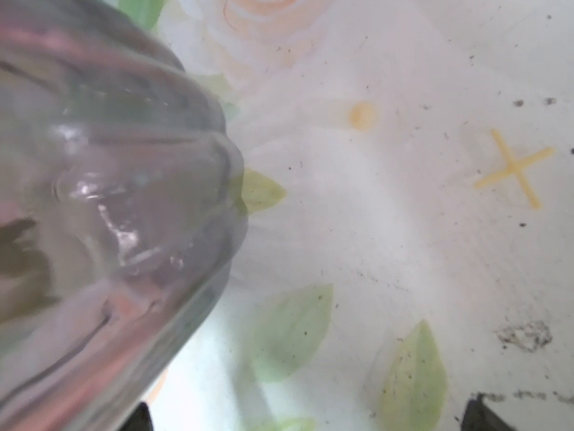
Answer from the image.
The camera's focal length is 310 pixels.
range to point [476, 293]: 11.1 cm
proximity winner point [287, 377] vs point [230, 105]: Point [287, 377]
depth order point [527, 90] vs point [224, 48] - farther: Point [224, 48]
